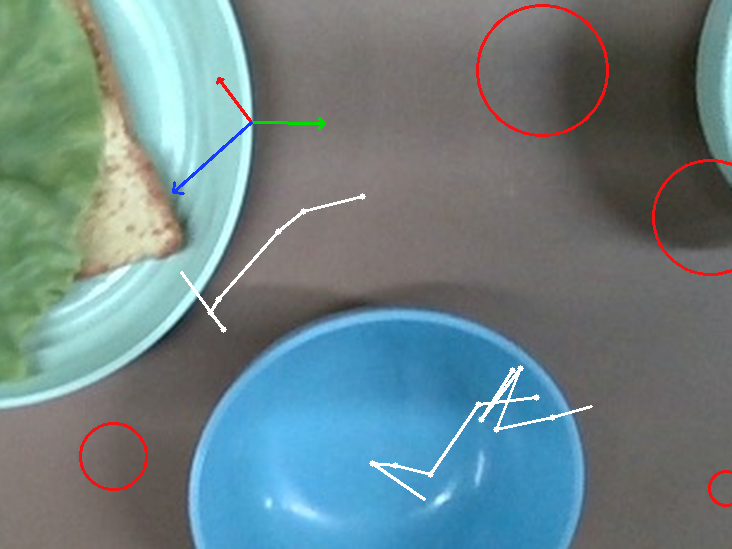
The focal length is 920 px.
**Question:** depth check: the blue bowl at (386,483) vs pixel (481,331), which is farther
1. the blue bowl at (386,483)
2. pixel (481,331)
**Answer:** 1. the blue bowl at (386,483)

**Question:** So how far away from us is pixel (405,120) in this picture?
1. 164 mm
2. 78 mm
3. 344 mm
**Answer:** 3. 344 mm

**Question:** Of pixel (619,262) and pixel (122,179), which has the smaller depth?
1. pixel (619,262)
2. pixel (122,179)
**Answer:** 2. pixel (122,179)

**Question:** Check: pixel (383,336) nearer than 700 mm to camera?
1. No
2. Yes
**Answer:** 2. Yes

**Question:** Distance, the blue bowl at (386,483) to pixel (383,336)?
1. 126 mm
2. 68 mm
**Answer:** 2. 68 mm

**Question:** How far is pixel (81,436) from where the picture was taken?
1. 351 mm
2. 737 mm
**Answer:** 1. 351 mm

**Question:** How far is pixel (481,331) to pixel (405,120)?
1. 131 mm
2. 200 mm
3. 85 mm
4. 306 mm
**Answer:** 3. 85 mm

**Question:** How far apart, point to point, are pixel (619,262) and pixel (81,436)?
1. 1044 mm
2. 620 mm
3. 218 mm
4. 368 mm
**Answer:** 3. 218 mm

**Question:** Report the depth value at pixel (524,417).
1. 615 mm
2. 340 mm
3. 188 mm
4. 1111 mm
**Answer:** 2. 340 mm

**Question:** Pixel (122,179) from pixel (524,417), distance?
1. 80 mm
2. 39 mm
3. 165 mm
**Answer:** 3. 165 mm

